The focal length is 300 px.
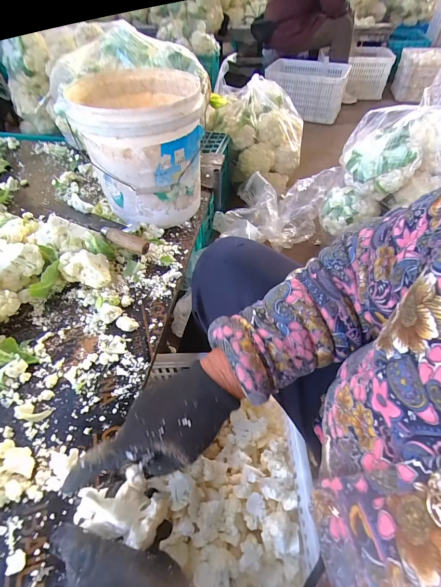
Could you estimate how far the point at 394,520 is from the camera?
0.163 m

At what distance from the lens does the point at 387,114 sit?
93.5 centimetres

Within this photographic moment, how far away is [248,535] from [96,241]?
572mm

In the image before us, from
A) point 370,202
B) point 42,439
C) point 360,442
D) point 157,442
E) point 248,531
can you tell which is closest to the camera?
point 360,442

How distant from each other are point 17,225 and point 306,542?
797 millimetres

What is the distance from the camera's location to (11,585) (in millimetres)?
317

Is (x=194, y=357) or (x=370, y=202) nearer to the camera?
(x=194, y=357)

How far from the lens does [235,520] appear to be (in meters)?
0.464

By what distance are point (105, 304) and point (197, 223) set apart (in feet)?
0.985

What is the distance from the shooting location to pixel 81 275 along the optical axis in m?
0.564

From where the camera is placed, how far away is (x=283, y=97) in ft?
4.579

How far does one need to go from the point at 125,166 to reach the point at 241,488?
0.609 meters

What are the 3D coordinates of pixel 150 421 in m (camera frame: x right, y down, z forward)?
(-0.064, 0.117, 0.272)

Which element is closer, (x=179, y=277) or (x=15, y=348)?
(x=15, y=348)

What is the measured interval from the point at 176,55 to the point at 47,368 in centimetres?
79.9

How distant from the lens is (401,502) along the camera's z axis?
0.166 m

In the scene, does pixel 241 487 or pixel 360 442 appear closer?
pixel 360 442

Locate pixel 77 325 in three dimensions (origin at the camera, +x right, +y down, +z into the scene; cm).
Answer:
(-25.3, 5.7, 52.8)

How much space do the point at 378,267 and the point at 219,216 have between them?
0.826 m

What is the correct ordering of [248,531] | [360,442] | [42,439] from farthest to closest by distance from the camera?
[248,531] > [42,439] > [360,442]

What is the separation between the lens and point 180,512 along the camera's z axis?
1.481 ft

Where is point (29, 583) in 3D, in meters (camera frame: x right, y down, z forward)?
(-0.204, 0.309, 0.318)

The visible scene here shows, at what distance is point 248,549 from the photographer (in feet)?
1.476
